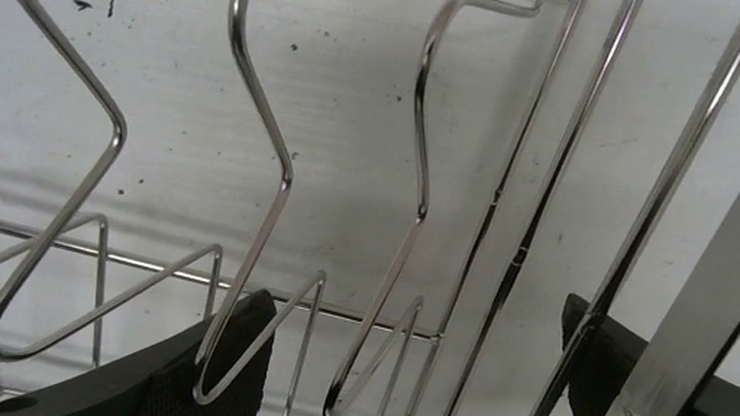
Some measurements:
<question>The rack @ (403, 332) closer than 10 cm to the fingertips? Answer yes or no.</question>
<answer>yes</answer>
